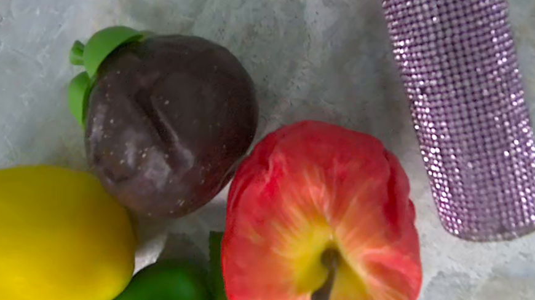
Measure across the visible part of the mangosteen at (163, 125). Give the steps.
Physical size ≈ 5.8 cm
Opposite edges: (119, 201), (213, 42)
Size in the image = √((213 - 119)² + (201 - 42)²) = 185 px
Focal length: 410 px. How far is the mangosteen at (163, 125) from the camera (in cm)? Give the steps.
Distance = focal length × physical size / size in the image = 410 × 5.8 / 185 = 12.9 cm
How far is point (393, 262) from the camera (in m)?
0.11
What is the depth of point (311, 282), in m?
0.12
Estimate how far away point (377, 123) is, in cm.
17.2
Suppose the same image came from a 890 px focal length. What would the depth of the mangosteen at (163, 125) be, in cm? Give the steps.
Distance = focal length × physical size / size in the image = 890 × 5.8 / 185 = 27.9 cm
